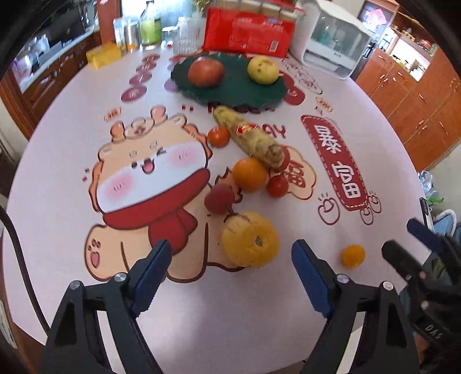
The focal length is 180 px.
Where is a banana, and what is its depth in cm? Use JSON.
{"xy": [253, 138], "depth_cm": 19.6}
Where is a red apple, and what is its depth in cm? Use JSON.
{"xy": [206, 71], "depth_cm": 25.0}
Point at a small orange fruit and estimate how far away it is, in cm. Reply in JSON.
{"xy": [353, 255], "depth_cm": 17.8}
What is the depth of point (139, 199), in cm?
19.3
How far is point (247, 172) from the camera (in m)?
0.19
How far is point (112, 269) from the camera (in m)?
0.15
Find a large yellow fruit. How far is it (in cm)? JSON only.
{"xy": [250, 239], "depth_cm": 14.4}
